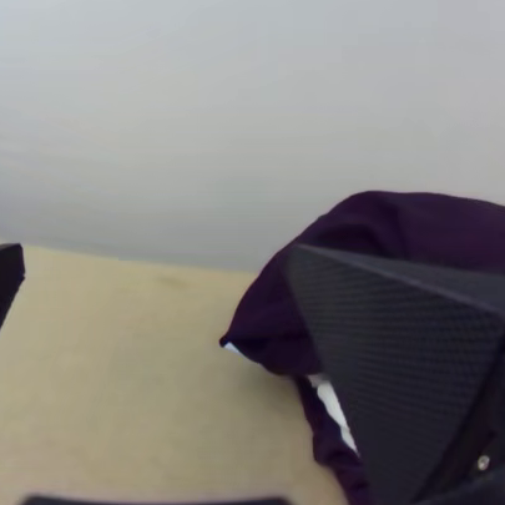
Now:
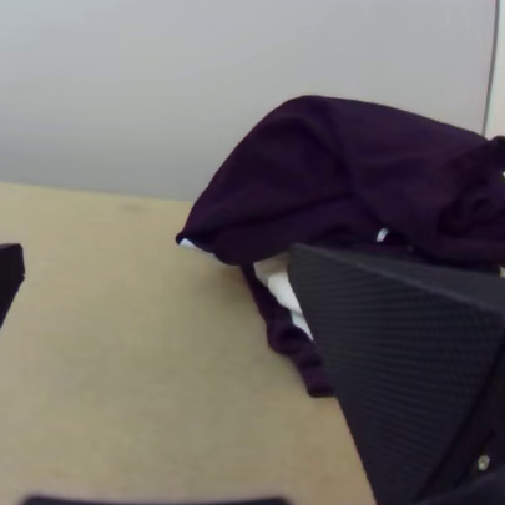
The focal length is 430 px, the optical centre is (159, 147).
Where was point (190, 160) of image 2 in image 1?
[233, 217]
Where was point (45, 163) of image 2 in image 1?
[78, 217]
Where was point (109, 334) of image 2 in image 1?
[143, 447]
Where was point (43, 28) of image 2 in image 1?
[74, 74]
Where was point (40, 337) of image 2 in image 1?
[69, 450]
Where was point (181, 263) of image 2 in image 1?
[223, 361]
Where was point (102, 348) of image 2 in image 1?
[136, 465]
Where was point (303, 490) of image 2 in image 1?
out of view
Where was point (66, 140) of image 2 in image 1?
[101, 194]
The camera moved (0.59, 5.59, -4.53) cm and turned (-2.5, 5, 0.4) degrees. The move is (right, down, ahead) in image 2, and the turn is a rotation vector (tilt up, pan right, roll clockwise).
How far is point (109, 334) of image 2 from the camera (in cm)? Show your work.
Match in image 1: (143, 447)
Lens distortion: too large to triangulate
Depth by eye ≈ 28.8 cm
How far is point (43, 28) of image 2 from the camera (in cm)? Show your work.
Match in image 1: (74, 74)
Lens distortion: too large to triangulate
Depth by eye ≈ 64.3 cm
